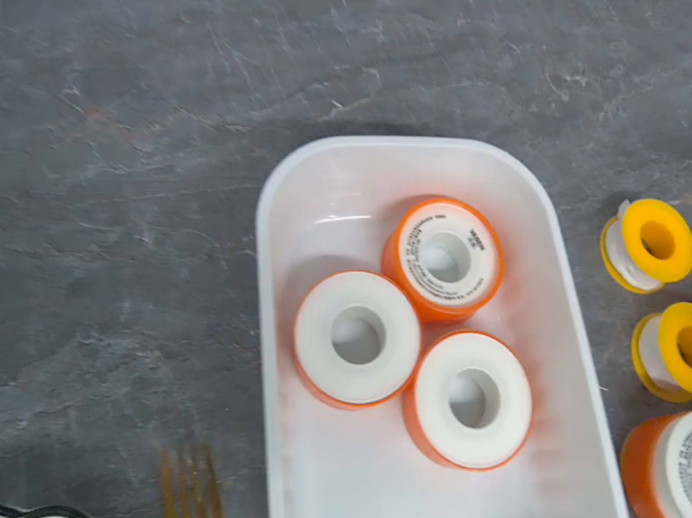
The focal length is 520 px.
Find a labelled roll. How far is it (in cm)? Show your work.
Location: (469, 402)
Endpoints: (446, 465), (498, 341)
Apparent size = sqrt((498 - 446)**2 + (465 - 341)**2) = 134 px
Actual size ~ 7.1 cm
Distance = focal length * actual size / apparent size = 520 * 7.1 / 134 = 27.6 cm
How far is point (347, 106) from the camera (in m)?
0.36
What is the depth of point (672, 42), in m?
0.46
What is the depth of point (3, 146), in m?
0.30
